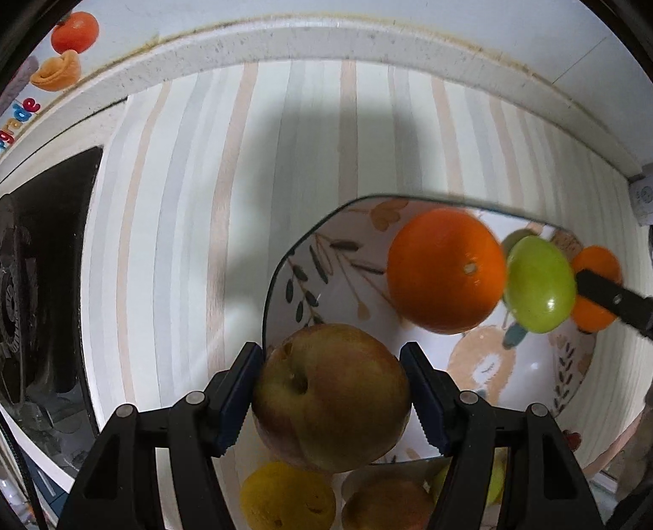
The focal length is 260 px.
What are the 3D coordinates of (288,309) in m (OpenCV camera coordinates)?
(-0.020, 0.023, 0.133)

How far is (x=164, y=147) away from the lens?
0.16 metres

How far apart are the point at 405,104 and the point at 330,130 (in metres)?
0.07

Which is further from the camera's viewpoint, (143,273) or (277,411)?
(143,273)

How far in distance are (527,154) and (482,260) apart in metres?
0.17

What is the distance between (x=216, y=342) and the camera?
0.15 metres

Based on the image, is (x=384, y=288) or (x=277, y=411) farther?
(x=384, y=288)

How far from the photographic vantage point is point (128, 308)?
0.15 meters

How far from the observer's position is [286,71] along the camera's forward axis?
0.17 meters

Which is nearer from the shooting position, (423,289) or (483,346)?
(423,289)

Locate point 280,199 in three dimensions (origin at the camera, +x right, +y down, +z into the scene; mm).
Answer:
(-29, -42, 160)

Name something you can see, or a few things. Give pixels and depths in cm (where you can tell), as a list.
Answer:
- patterned plate (328,260): 14.1 cm
- black stove (35,286)
- green fruit (539,283): 11.2 cm
- reddish apple (331,395): 7.4 cm
- yellow fruit (287,499)

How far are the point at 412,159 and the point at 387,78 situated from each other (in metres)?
0.08

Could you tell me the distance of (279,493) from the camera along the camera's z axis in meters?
0.10

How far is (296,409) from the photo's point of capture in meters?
0.07

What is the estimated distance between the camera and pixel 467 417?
59 millimetres

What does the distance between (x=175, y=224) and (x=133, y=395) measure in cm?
13.9

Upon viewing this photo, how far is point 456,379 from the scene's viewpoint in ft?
0.48
